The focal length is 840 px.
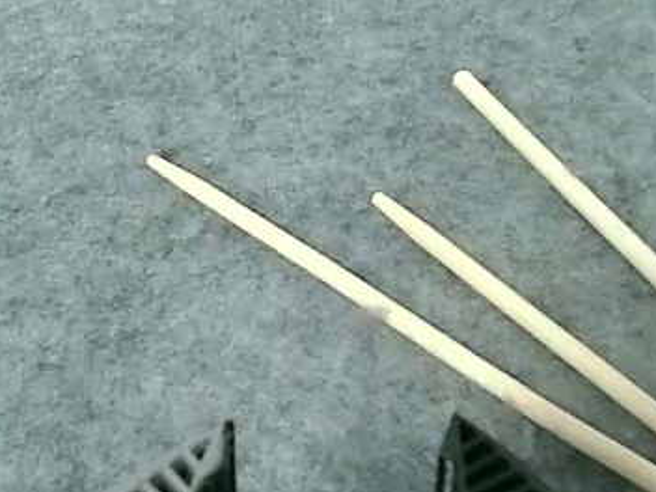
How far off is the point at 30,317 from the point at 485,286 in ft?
0.388

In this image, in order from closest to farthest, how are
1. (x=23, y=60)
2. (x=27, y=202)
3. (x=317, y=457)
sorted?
(x=317, y=457) < (x=27, y=202) < (x=23, y=60)

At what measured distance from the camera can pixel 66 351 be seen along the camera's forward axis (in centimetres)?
21.3

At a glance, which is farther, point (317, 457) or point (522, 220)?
point (522, 220)

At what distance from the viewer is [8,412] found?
20.5cm

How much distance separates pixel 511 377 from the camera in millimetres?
196

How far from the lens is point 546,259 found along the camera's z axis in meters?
0.214

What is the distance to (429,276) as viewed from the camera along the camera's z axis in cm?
21.4

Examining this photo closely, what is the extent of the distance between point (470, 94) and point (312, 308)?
8.0cm

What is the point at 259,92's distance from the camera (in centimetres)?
25.5

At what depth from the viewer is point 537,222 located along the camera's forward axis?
0.723ft

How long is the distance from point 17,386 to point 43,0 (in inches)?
5.71

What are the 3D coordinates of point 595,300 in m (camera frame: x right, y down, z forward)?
(0.065, 0.013, 0.206)

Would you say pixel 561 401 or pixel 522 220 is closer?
pixel 561 401

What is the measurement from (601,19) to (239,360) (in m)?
0.149

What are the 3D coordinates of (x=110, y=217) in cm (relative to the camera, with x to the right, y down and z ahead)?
(-6.1, -0.8, 23.5)

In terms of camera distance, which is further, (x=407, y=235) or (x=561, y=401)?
(x=407, y=235)

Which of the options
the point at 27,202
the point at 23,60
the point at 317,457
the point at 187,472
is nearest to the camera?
the point at 187,472

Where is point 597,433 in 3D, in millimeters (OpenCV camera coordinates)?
(60, 41, 186)

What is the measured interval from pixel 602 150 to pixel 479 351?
0.070m

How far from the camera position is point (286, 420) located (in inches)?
7.72

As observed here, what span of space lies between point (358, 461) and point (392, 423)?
0.039 feet

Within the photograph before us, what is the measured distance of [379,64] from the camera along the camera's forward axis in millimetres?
257
